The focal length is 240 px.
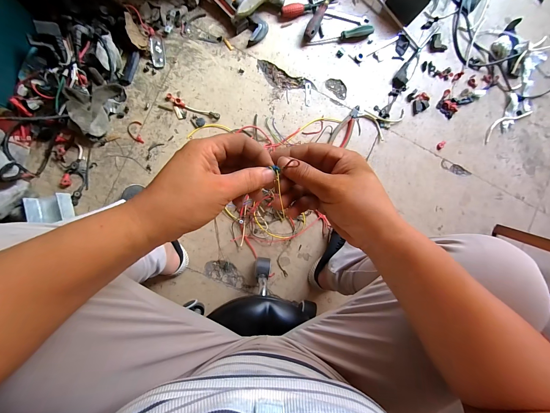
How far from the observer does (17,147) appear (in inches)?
22.48

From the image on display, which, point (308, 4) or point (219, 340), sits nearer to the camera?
point (219, 340)

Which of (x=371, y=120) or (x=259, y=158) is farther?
(x=371, y=120)

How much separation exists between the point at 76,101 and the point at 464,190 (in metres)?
1.08

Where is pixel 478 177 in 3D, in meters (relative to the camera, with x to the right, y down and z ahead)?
(0.634, -0.091, 0.760)

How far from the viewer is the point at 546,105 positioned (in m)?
0.78

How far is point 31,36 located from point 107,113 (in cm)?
18.2

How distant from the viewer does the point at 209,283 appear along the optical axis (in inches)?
26.02

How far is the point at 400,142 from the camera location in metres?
0.73

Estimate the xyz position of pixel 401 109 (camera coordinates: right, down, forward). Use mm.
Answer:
(375, -286, 721)

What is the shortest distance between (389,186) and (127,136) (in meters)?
0.74

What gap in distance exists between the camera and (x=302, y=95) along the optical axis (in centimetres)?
68.8

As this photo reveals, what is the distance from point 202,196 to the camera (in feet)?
0.63

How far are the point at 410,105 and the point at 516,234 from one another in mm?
482

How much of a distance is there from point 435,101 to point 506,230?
44.0 centimetres

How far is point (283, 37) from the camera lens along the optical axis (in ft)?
2.23

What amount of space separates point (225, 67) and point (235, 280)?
582 mm

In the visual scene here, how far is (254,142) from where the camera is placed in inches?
8.99

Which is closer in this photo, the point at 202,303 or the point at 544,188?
the point at 202,303

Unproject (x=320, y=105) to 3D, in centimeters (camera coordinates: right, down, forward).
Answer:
(12.9, -28.9, 69.5)

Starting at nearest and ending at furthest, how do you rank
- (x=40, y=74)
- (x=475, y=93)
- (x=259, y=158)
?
(x=259, y=158) → (x=40, y=74) → (x=475, y=93)

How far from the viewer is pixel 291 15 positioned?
66.9cm

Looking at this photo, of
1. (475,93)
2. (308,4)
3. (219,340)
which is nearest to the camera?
(219,340)
